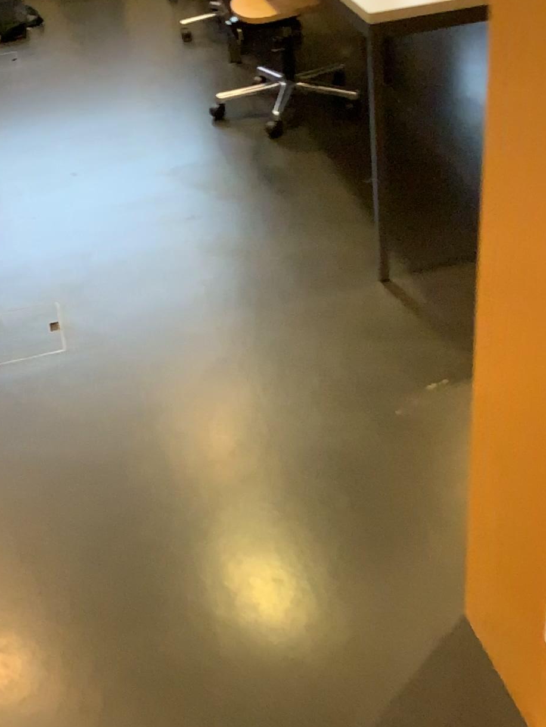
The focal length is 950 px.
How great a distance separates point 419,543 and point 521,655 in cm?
44

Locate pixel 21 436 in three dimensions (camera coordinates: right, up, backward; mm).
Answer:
(-613, -178, -2317)

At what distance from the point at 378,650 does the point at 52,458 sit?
945 mm

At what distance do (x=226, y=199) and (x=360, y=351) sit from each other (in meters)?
1.07

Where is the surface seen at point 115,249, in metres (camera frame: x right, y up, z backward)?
(-0.51, 0.37, -3.09)

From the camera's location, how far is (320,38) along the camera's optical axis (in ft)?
14.5

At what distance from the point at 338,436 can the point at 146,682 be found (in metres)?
0.76

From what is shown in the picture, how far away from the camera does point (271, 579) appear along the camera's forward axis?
72.6 inches

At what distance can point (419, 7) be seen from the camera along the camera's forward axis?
244 centimetres

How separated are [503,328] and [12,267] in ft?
7.02

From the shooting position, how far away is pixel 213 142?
12.4 ft

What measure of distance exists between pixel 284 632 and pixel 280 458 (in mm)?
500

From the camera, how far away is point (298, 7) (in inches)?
149

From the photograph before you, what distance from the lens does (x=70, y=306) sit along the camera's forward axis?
281cm

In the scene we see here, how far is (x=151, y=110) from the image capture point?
4175mm

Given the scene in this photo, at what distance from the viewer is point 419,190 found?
10.6 feet

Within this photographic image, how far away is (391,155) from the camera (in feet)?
11.4

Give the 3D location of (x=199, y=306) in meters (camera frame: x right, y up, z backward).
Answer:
(-0.21, 0.16, -2.74)
